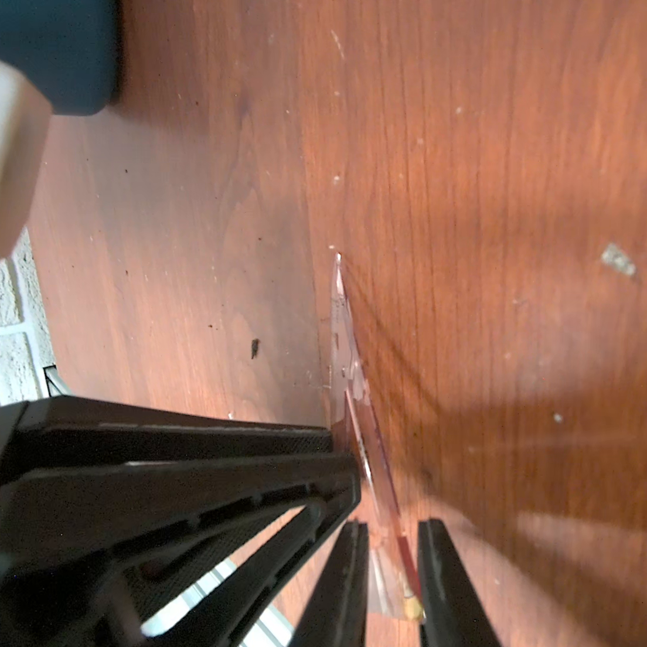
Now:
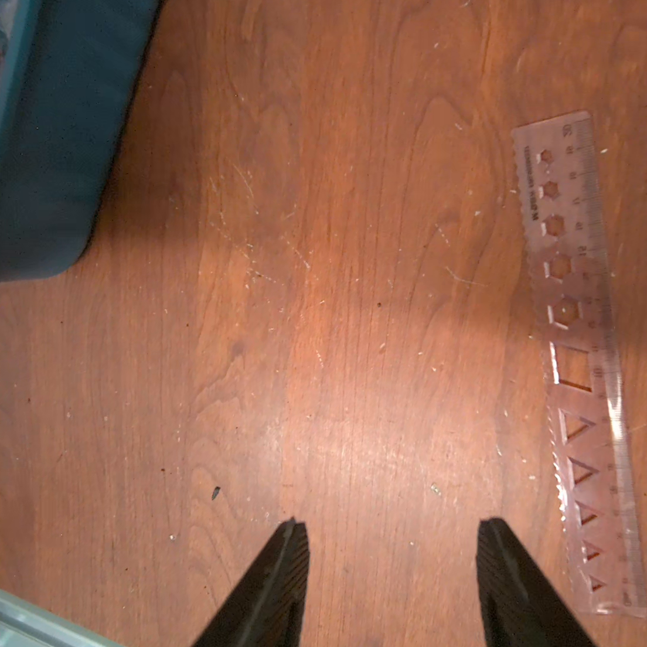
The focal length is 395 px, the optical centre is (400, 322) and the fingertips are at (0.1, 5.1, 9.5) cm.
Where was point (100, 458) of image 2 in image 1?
[170, 323]
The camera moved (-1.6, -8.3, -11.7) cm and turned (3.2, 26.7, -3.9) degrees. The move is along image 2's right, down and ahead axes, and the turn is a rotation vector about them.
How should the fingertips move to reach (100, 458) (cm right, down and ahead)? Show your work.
In image 1: (170, 323)
Lens distortion: small
Without the rotation = (170, 323) rotated by (-3.2, -26.7, 3.9) degrees = (-206, 319)
Disparity in x = -206 - 100 = -306 px
Pixels from centre = -206 - 400 = -606 px
Depth = (focal length × move right - pixels from centre × move ahead) / disparity = (395 × (-1.6) - (-606) × (-11.7)) / (-306) = (-632 - 7090.2) / (-306) = -7722.2 / (-306) = 25.2 cm
Right of the camera ≈ -19.2 cm
Down from the camera ≈ 8.1 cm
From the fingertips = (right, down, depth) - fingertips = (-19.2, 8.1, 25.2) - (0.1, 5.1, 9.5) = (-19.3, 3.0, 15.7) cm
Would closing now pinch that exact spot? no
